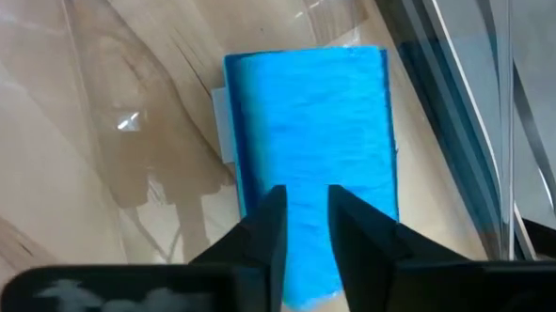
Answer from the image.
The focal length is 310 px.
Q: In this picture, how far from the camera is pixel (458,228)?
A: 23 cm
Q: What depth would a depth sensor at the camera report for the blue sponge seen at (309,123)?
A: 13 cm
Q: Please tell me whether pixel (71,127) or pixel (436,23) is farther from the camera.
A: pixel (436,23)
